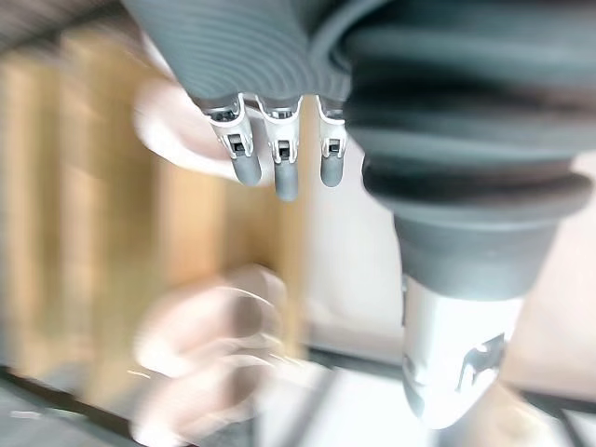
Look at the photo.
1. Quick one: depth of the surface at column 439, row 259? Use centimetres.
Around 5.7 cm.
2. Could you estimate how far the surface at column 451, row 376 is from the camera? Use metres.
Around 0.072 m.
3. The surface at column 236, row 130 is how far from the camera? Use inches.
Around 5.0 in.
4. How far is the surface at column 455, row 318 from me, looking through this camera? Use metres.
Around 0.061 m.
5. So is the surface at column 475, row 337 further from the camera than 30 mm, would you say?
Yes.
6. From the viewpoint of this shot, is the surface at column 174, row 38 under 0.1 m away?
Yes.
